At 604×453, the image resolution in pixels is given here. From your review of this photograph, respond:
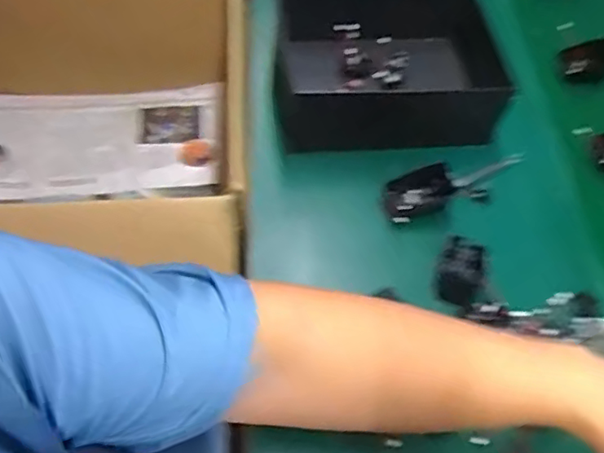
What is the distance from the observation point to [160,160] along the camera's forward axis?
0.810 metres

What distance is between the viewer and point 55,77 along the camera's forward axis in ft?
2.744

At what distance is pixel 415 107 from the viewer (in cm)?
73.5

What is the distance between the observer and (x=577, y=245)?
633mm

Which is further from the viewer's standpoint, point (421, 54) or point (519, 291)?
point (421, 54)

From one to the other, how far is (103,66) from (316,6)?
319 mm

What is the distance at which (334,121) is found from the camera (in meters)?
0.723

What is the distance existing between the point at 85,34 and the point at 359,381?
0.595m

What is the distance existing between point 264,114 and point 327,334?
1.354 ft

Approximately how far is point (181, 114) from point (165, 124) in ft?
0.091

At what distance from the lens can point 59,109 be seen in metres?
0.829

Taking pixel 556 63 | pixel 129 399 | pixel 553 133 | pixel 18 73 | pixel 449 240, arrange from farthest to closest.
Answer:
pixel 18 73, pixel 556 63, pixel 553 133, pixel 449 240, pixel 129 399

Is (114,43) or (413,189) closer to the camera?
(413,189)

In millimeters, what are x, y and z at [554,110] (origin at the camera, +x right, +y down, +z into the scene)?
(292, -134, 692)

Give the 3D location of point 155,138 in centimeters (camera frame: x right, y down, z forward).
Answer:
(-20.0, -12.0, 81.6)

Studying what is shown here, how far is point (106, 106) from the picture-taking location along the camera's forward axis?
836 mm

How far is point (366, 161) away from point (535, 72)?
248mm

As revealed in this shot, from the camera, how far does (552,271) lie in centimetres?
61.5

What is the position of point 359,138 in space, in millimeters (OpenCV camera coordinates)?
(73, -111, 753)

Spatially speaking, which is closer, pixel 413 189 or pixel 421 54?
pixel 413 189

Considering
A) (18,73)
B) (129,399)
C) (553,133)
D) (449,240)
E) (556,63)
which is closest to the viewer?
(129,399)

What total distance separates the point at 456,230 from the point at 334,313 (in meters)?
0.248

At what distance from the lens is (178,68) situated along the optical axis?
84.0 centimetres
